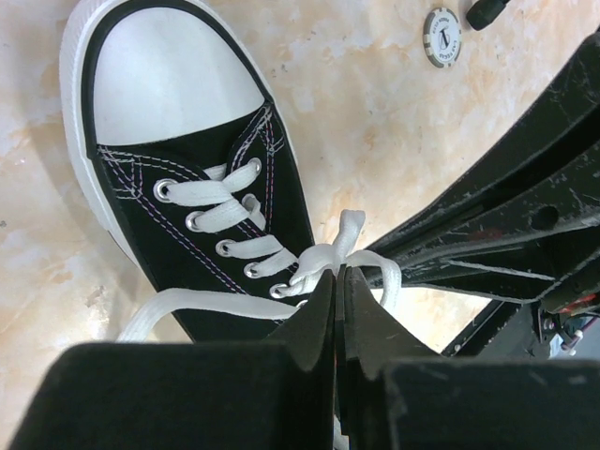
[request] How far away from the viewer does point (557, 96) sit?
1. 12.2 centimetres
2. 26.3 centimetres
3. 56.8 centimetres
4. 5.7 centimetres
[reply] 1
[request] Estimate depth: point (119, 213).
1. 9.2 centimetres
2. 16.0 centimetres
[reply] 2
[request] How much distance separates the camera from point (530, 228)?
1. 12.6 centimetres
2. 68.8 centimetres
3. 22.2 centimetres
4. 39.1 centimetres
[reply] 1
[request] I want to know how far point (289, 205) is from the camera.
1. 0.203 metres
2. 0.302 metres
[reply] 1
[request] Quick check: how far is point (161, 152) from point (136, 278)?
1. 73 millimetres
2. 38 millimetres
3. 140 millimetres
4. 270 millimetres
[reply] 1
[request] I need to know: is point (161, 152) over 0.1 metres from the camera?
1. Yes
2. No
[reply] 1
